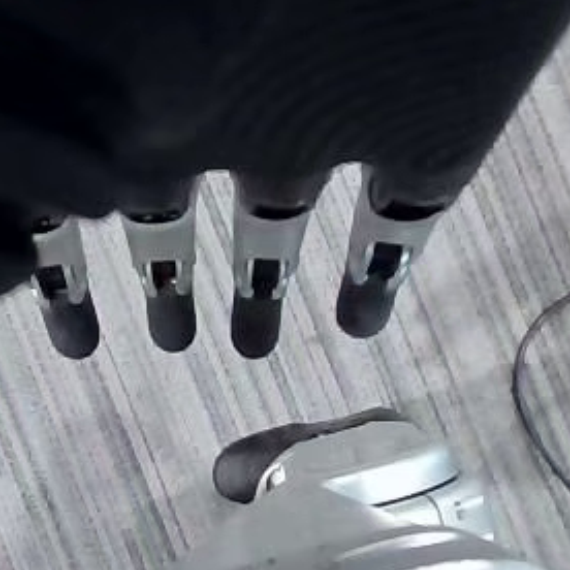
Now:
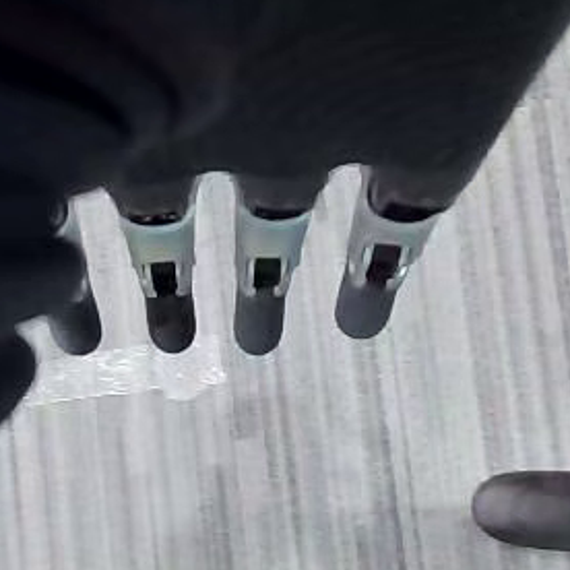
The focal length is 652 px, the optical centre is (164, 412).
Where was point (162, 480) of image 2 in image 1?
out of view
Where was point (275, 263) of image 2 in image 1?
on the gripper
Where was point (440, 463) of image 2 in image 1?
[178, 450]
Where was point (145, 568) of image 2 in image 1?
out of view
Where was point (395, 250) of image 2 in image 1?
on the gripper
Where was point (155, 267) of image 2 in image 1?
on the gripper
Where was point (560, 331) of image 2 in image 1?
hidden
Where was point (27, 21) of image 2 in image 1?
on the gripper
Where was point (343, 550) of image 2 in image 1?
[115, 559]
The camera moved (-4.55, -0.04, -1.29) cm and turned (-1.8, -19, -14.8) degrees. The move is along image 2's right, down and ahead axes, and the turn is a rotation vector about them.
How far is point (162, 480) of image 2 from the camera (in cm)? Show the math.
Match in image 1: out of view, so can't triangulate
Depth by eye ≈ 72.5 cm
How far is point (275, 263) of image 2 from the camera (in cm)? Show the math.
Match in image 1: it moves with the camera, so can't triangulate
Depth by eye ≈ 17.4 cm
